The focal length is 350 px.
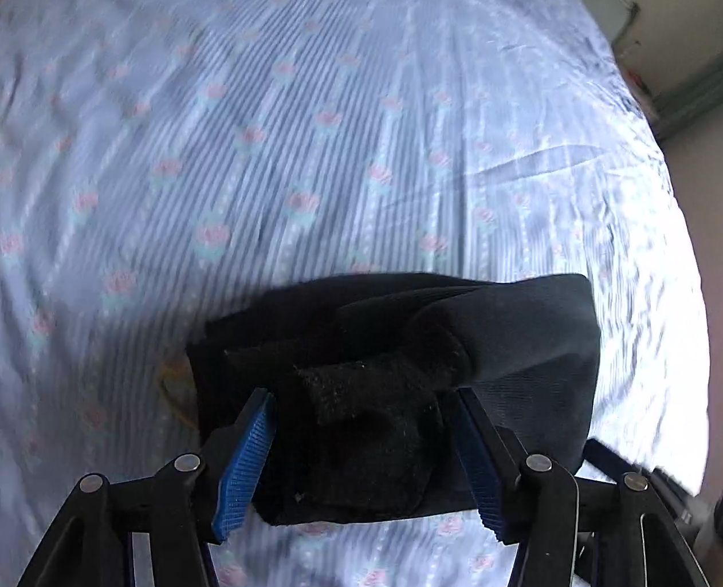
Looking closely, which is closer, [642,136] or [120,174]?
[120,174]

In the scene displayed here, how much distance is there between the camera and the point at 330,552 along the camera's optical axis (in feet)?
0.62

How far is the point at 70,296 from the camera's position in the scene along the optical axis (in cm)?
16.8

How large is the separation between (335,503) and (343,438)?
1.21 inches

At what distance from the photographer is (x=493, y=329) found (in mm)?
143

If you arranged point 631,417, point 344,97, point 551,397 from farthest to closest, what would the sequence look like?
point 631,417 > point 344,97 > point 551,397

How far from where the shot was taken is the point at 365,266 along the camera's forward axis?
247mm

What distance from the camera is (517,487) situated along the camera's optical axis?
0.223 ft

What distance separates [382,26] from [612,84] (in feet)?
2.87

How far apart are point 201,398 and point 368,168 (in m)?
0.20

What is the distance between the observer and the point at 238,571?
6.55 inches

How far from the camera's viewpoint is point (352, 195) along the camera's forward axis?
0.841ft

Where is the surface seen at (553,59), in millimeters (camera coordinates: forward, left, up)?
(532, -395, 490)

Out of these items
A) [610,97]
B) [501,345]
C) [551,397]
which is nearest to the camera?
[501,345]

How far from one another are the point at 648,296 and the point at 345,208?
0.48m

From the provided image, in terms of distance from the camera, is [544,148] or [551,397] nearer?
[551,397]

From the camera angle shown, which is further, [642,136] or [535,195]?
[642,136]

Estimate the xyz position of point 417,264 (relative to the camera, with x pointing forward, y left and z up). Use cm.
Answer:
(26.2, -4.2, 2.1)

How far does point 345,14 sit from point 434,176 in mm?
243

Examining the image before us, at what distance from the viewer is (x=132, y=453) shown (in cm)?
16.5

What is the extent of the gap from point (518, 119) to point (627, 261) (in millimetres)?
251

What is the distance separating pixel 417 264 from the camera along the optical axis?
26.2 cm

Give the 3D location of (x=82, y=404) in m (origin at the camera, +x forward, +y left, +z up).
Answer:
(0.159, 0.172, -0.066)
